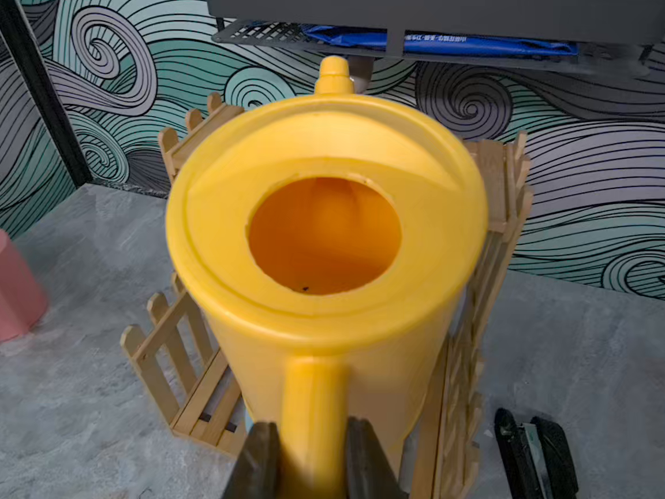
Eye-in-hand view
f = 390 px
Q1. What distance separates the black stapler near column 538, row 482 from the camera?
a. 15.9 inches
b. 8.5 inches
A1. a

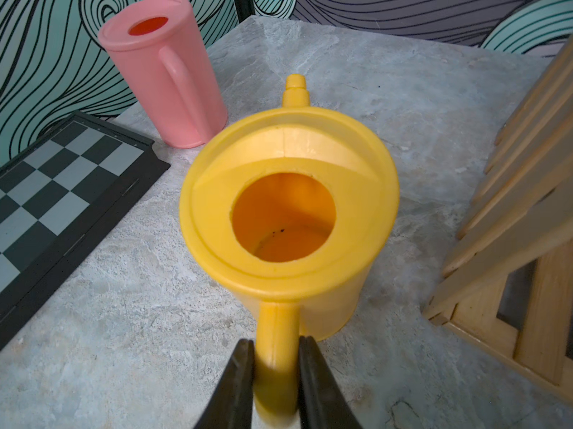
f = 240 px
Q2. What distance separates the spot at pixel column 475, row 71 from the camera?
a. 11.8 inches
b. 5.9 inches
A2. a

